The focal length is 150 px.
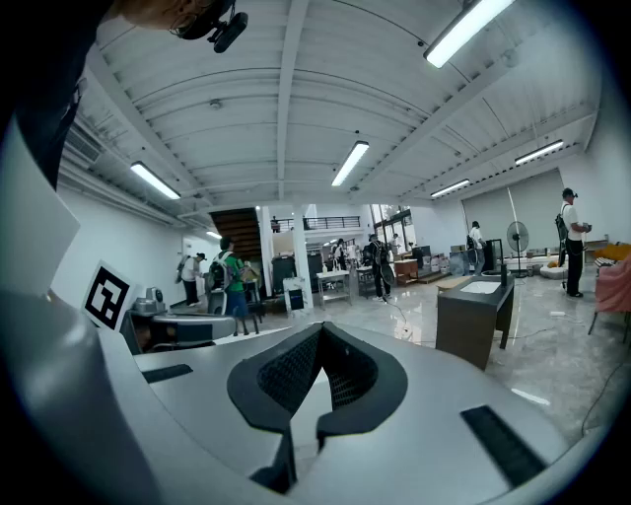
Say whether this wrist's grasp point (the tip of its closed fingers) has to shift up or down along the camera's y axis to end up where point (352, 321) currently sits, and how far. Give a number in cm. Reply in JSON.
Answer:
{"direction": "down", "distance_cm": 117.2}

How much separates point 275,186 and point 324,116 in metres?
2.036

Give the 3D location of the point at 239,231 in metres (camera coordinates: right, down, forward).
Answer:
(-2.576, -0.638, 4.114)

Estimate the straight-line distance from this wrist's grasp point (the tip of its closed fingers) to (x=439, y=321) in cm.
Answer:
138.1

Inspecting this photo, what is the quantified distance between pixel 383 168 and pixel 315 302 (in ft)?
11.334

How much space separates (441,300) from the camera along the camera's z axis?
974 mm

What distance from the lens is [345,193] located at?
406.9cm

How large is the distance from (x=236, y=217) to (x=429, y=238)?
657.5 cm

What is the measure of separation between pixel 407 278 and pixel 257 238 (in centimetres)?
490.7

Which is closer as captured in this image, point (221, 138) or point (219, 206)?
point (221, 138)

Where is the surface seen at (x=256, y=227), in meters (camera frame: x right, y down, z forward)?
(-2.052, -0.761, 4.257)

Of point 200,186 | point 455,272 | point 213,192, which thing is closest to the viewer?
point 200,186

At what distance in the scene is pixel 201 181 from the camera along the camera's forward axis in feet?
7.493

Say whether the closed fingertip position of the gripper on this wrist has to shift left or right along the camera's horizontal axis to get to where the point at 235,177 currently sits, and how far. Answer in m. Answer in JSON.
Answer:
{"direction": "left", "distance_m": 1.728}

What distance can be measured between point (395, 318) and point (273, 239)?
4.586 meters

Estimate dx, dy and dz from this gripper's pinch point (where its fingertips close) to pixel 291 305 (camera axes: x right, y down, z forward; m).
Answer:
(-0.685, 1.051, 2.866)

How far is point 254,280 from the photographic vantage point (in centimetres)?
311.2

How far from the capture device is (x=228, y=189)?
112.27 inches

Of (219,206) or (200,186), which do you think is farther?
(219,206)

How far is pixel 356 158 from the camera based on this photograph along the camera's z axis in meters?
1.996

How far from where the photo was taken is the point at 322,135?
6.068ft

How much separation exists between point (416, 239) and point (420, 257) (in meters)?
0.755

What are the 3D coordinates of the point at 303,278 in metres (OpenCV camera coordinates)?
(-0.449, 0.554, 3.090)

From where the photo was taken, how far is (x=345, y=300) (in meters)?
3.756

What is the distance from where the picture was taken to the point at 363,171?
2935 mm

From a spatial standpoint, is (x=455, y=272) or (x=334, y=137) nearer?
(x=334, y=137)

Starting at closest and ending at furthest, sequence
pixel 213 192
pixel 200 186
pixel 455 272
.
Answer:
1. pixel 200 186
2. pixel 213 192
3. pixel 455 272
